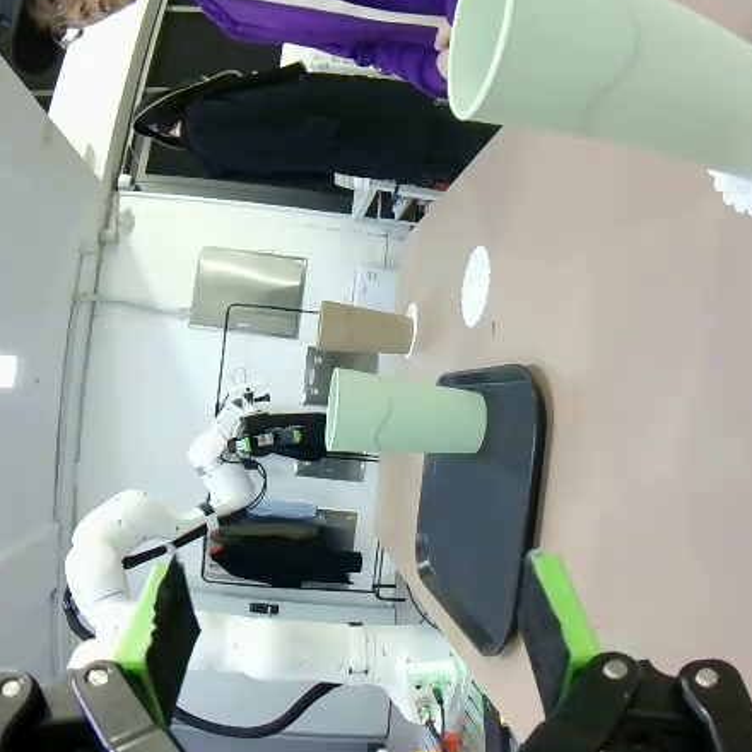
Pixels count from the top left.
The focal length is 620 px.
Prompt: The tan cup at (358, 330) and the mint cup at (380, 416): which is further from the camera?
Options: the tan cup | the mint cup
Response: the tan cup

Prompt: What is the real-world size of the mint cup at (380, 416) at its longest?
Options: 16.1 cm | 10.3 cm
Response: 16.1 cm

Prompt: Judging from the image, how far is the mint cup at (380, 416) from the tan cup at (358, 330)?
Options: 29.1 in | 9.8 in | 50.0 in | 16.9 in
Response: 16.9 in

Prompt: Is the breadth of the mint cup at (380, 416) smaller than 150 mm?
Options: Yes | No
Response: Yes

